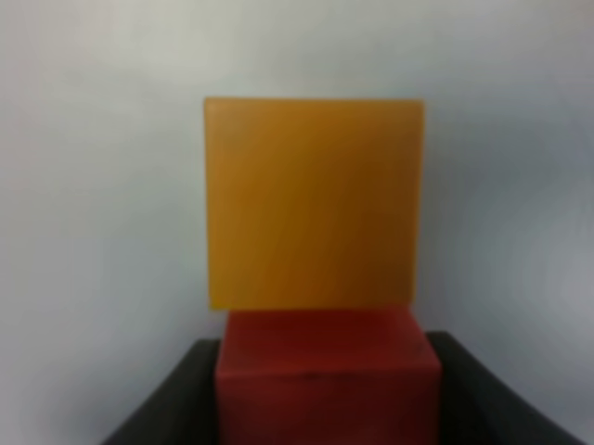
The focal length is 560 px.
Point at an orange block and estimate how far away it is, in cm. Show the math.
Position in the image: (312, 180)
Opposite edges: (314, 100), (314, 307)
Size in pixels = 307 - 100 = 207 px
Real size: about 4.0 cm
Distance = focal length * real size / size in pixels = 560 * 4.0 / 207 = 10.8 cm
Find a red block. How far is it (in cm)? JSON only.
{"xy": [312, 377], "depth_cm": 10.7}
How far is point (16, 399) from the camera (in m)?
0.148
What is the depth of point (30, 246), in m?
0.140
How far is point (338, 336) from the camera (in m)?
0.118
